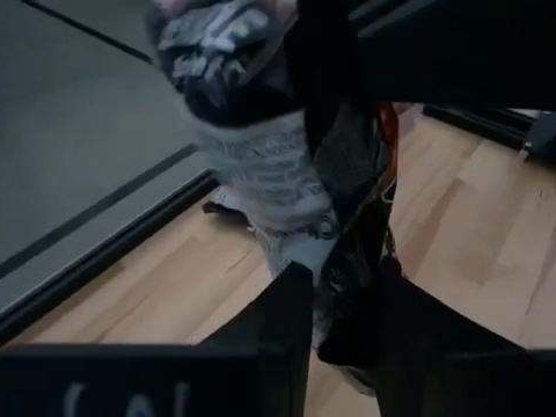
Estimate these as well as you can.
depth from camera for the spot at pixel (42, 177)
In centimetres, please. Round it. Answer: It's 177 cm away.
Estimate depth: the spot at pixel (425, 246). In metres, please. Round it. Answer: 0.44 m from the camera.
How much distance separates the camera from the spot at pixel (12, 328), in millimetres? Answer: It's about 368 mm away.
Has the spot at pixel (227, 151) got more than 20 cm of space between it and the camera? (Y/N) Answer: N
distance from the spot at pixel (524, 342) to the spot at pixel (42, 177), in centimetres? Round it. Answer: It comes to 195 cm.
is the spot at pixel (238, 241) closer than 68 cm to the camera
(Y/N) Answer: Y
